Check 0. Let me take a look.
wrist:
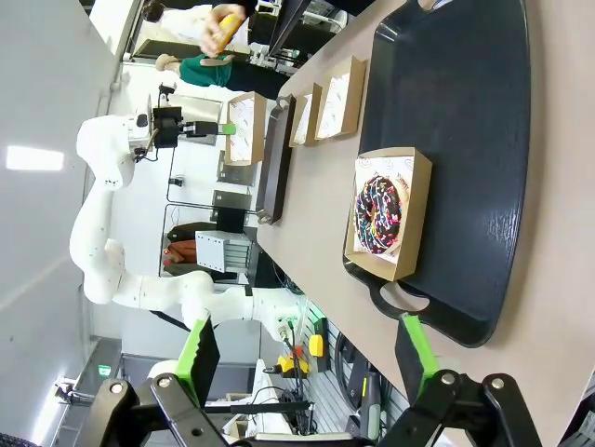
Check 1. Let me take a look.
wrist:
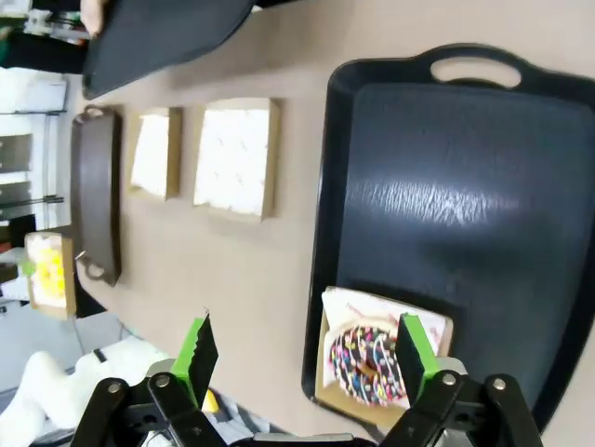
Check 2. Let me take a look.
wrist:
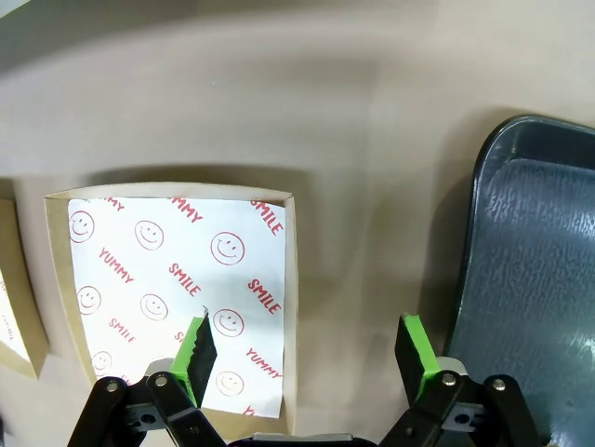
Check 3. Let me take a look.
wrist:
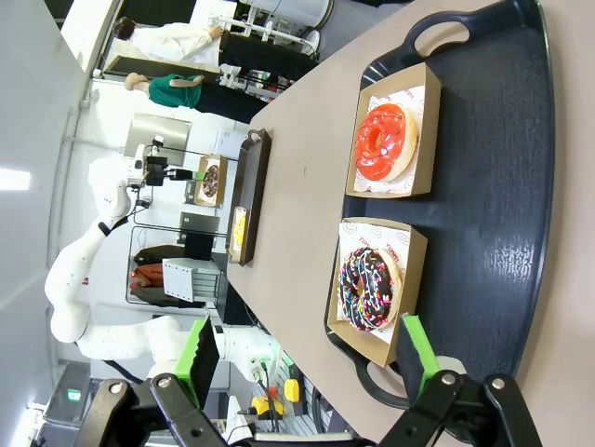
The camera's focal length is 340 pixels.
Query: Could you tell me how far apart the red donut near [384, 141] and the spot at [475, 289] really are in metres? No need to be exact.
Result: 0.2 meters
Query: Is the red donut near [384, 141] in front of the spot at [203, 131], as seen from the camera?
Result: yes
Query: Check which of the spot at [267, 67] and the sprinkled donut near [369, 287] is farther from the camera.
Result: the spot at [267, 67]
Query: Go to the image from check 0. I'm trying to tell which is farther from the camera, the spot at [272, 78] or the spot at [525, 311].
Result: the spot at [272, 78]
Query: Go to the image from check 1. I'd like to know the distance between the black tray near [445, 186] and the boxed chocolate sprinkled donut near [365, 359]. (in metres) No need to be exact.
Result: 0.2 meters
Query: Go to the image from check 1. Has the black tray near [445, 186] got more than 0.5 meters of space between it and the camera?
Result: no
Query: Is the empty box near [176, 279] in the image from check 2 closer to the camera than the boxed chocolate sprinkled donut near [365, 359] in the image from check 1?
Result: yes
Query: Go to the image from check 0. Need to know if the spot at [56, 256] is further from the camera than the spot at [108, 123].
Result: yes
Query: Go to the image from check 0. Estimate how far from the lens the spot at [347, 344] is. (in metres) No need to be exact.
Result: 0.8 meters
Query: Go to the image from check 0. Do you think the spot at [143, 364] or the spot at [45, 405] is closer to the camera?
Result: the spot at [45, 405]
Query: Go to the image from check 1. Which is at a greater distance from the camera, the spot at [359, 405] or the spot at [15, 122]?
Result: the spot at [15, 122]
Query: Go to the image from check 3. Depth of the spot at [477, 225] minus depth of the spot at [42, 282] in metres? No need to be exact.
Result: -3.0 meters
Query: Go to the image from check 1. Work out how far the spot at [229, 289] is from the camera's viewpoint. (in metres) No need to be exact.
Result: 0.5 meters
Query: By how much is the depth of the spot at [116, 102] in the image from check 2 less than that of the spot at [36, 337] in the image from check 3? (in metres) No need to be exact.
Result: 2.8 meters
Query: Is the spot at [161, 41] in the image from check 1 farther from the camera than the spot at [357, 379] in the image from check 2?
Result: yes
